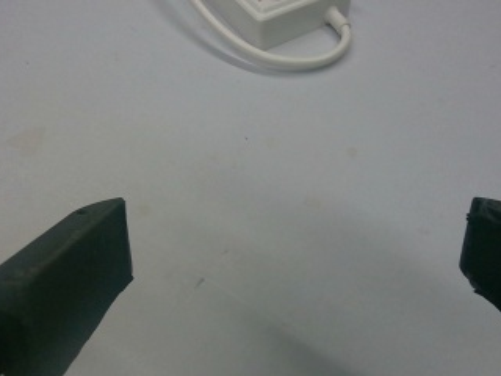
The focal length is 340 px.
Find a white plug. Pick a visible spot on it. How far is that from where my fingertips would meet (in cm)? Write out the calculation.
Where the fingertips would meet: pixel (289, 207), depth ≈ 11.2 cm
White plug: pixel (268, 21), depth ≈ 22.9 cm
Ahead = object depth - fingertip depth = 22.9 - 11.2 = 11.7 cm
Right of the fingertips ≈ -0.5 cm
Down from the fingertips ≈ -11.9 cm
Distance = √(ahead² + right² + down²) = √(11.7² + (-0.5)² + (-11.9)²) = 16.7 cm
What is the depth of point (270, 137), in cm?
20.3
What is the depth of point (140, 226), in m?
0.171
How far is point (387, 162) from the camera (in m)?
0.195
